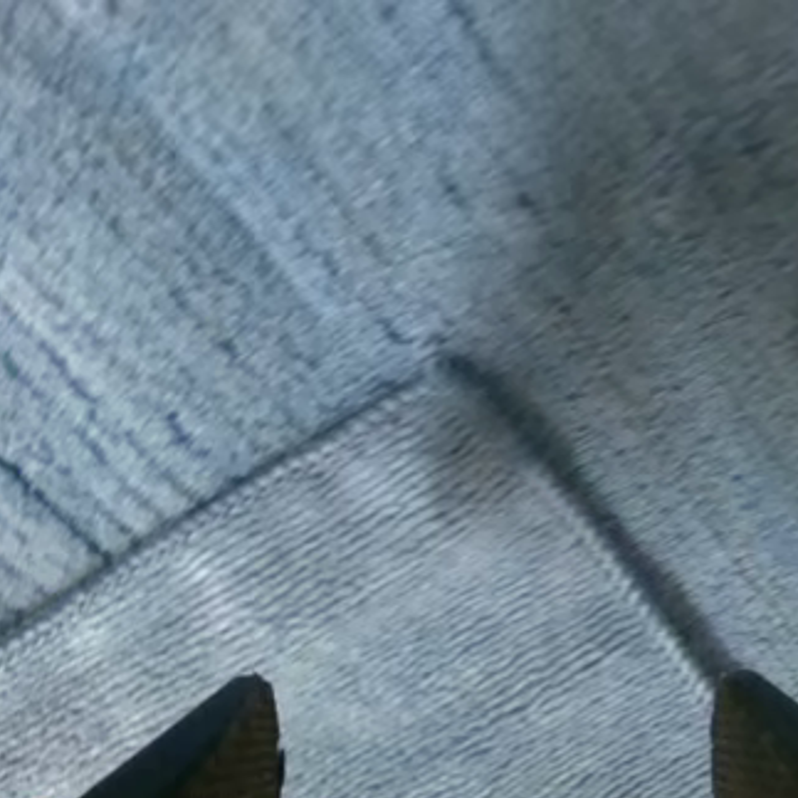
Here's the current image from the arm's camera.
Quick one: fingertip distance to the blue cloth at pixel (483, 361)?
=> The blue cloth at pixel (483, 361) is 6.2 centimeters away.
